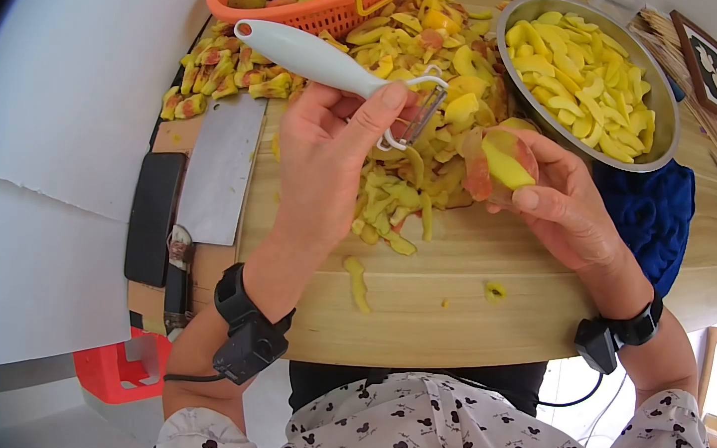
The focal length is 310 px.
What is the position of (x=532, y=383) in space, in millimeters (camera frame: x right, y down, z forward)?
(297, 283, 422)

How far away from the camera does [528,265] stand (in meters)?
0.263

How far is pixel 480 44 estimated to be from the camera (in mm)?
265

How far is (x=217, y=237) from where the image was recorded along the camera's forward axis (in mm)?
302

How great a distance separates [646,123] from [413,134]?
0.956 feet

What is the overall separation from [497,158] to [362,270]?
6.43 inches

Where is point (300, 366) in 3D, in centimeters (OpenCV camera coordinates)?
(-11.2, 24.9, 49.9)

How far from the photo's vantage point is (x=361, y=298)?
28.3 centimetres

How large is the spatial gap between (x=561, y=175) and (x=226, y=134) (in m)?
0.351

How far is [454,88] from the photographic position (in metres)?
0.256

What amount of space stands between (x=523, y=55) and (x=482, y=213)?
0.179 meters

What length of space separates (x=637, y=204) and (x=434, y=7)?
298mm

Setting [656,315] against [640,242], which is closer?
[656,315]

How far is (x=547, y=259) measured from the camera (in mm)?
260

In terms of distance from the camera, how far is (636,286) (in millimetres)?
179

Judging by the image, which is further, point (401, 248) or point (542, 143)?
point (401, 248)

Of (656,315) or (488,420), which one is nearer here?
(656,315)

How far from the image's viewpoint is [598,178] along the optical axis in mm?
264

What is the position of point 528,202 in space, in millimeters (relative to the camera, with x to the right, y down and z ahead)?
(106, -15, 172)

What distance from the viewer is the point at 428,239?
284mm

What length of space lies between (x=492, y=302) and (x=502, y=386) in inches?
9.96
